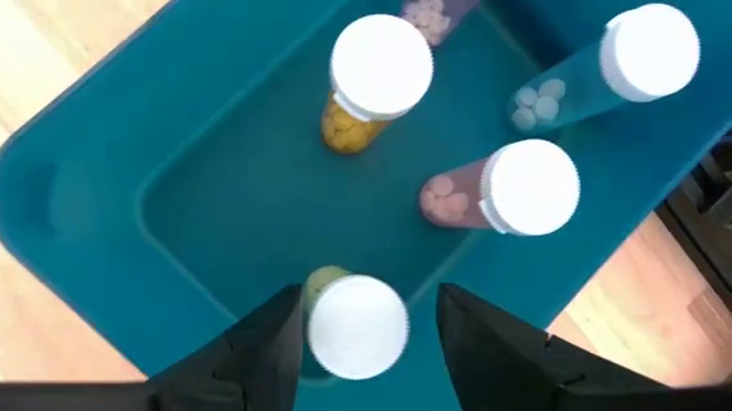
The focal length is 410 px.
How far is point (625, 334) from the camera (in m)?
0.184
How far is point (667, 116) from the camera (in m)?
0.126
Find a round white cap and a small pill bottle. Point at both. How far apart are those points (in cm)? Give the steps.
Round white cap: at (649, 44), depth ≈ 11.5 cm
Small pill bottle: at (383, 54), depth ≈ 10.4 cm
Gap in the image plane ≈ 7.8 cm
Depth gap = 11.5 − 10.4 = 1.1 cm
Straight-line distance = √(gap in the image plane² + depth gap²) = √(7.8² + 1.1²) = 7.9 cm
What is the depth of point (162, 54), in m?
0.106
